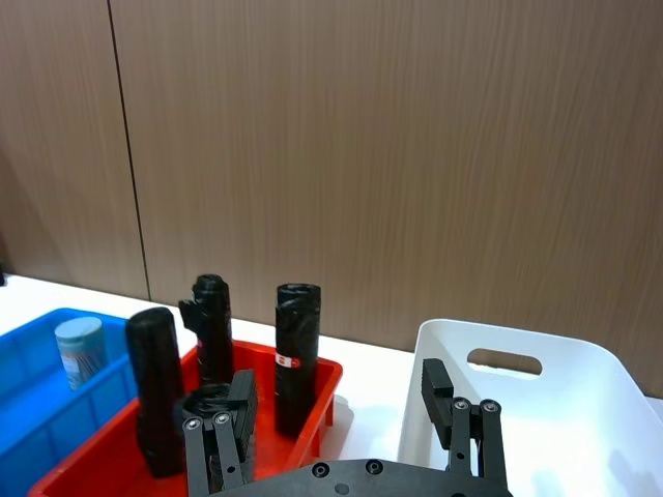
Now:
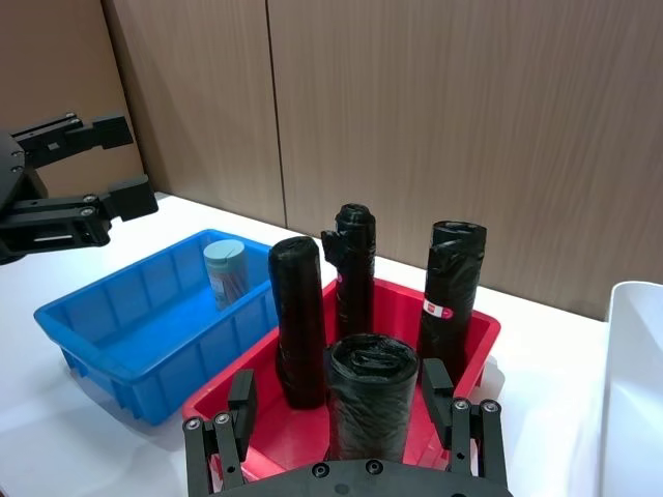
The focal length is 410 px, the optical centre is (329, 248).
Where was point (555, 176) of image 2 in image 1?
[378, 240]
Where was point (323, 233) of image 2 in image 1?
[181, 302]
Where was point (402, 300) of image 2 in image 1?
[258, 357]
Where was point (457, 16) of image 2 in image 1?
[290, 116]
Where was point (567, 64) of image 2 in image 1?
[374, 156]
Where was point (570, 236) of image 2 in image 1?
[396, 288]
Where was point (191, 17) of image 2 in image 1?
[40, 98]
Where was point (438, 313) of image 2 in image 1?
[288, 363]
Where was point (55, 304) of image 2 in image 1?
out of view
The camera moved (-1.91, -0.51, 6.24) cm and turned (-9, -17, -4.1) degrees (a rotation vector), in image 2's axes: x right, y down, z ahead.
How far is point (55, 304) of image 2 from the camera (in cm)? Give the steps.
Match in image 1: out of view, so can't triangulate
Depth by eye ≈ 42.1 cm
